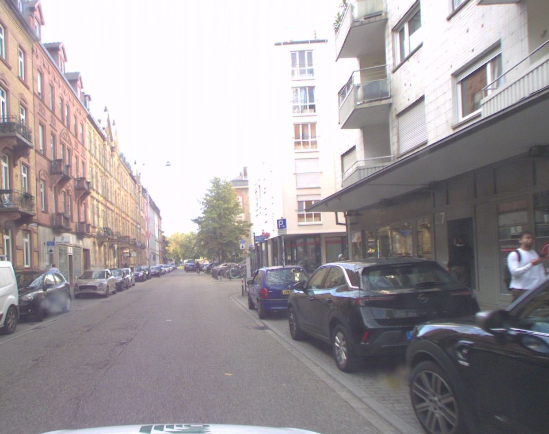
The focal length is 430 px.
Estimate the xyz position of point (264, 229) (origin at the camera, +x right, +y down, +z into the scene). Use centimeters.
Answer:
(-127, 125, 4230)

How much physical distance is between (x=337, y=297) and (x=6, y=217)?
59.7 ft

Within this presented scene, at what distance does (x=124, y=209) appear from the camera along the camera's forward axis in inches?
2273

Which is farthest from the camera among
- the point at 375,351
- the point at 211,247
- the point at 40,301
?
the point at 211,247

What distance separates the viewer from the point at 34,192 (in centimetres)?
2294

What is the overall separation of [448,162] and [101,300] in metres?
14.9

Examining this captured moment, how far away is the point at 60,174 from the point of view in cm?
2624

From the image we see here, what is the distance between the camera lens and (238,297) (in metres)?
18.3

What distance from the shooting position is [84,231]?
31.7m

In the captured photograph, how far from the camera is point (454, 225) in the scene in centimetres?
1366

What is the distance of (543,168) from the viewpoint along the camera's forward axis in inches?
414

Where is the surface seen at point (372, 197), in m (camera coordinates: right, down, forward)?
(3.19, -0.61, 16.62)

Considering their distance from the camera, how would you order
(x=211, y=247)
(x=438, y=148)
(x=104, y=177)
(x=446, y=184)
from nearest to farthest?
(x=438, y=148), (x=446, y=184), (x=104, y=177), (x=211, y=247)

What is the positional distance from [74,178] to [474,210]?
28.5m

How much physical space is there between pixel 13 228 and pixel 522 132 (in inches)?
811

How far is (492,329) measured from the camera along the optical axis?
3167mm

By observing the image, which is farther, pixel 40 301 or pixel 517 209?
pixel 517 209

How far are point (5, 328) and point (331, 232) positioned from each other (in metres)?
27.9

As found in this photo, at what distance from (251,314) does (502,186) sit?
6868mm

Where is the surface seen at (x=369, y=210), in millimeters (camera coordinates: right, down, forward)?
(3520, -163, 18727)

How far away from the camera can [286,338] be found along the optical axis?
8723mm

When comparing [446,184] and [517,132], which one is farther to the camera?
[446,184]
